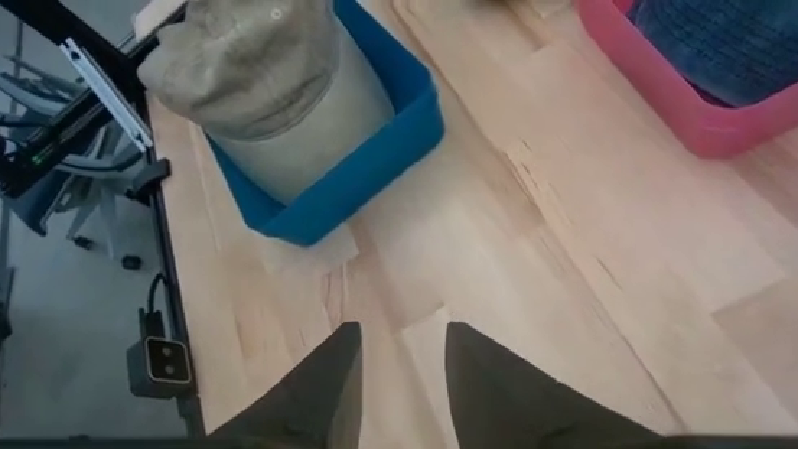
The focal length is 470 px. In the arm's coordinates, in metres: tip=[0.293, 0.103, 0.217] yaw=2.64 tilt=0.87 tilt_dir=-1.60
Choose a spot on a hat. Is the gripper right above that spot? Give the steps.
Hat: pixel (746, 45)
Going straight down, the gripper lands at: (550, 415)
Error right in the picture ≈ 0.144 m
Error up in the picture ≈ 0.197 m
Picture right, in the arm's axes = (cos(yaw), sin(yaw)) = (cos(2.64), sin(2.64)) = (-0.877, 0.481)
Picture up, in the arm's axes = (-sin(yaw), cos(yaw)) = (-0.481, -0.877)
Move = error right × picture right + error up × picture up = 0.144 × (-0.877, 0.481) + 0.197 × (-0.481, -0.877) = (-0.221, -0.104) m
Target = tip + move = (0.293, 0.103) + (-0.221, -0.104) = (0.072, -0.001) m
Length of the move = √((-0.221)² + (-0.104)²) = 0.244 m
Lined up (within 0.02 m)? 0.244 ≥ 0.02, so no
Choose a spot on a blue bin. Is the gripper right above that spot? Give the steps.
Blue bin: pixel (297, 223)
Going straight down, the gripper lands at: (550, 415)
Error right in the picture ≈ -0.171 m
Error up in the picture ≈ 0.156 m
Picture right, in the arm's axes = (cos(yaw), sin(yaw)) = (cos(2.64), sin(2.64)) = (-0.877, 0.481)
Picture up, in the arm's axes = (-sin(yaw), cos(yaw)) = (-0.481, -0.877)
Move = error right × picture right + error up × picture up = -0.171 × (-0.877, 0.481) + 0.156 × (-0.481, -0.877) = (0.075, -0.219) m
Target = tip + move = (0.293, 0.103) + (0.075, -0.219) = (0.368, -0.116) m
Length of the move = √(0.075² + (-0.219)²) = 0.231 m
Lined up (within 0.02 m)? 0.231 ≥ 0.02, so no
